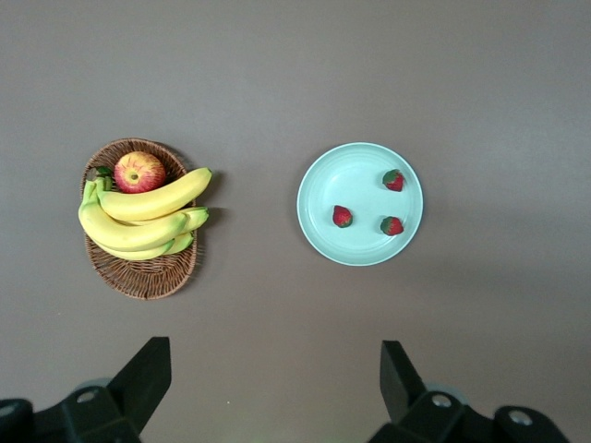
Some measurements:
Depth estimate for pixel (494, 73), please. I'd estimate 54.1 cm.
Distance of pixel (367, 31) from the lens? Approximately 55.0 cm.
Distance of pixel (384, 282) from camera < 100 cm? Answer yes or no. Yes.
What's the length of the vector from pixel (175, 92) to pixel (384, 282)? Just about 47.9 cm.
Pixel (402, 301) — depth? Close to 61.9 cm.
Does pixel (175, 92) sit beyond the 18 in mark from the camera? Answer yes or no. Yes.
